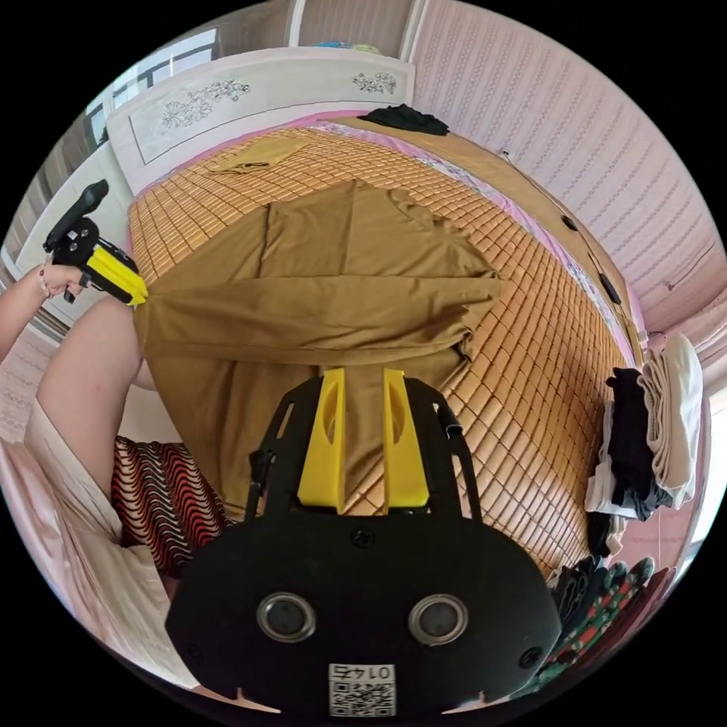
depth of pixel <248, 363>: 20.8 cm
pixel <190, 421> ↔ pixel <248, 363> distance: 9.7 cm
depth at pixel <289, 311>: 23.3 cm
